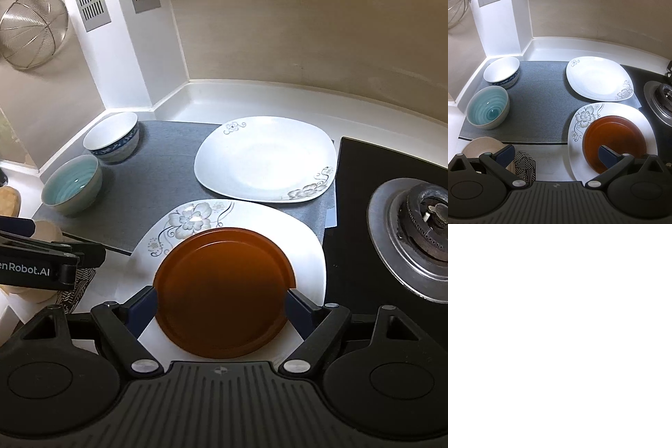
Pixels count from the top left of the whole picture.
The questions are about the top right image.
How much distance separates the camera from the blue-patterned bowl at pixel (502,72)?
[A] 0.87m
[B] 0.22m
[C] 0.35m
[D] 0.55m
[C] 0.35m
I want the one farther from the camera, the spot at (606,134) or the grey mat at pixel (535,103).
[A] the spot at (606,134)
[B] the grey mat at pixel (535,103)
[B] the grey mat at pixel (535,103)
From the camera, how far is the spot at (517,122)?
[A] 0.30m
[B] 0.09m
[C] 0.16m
[A] 0.30m
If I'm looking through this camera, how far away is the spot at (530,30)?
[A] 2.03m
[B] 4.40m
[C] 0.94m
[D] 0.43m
[D] 0.43m
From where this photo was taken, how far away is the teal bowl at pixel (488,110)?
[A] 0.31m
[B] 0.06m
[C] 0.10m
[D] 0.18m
[A] 0.31m
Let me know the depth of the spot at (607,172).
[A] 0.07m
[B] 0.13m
[A] 0.07m
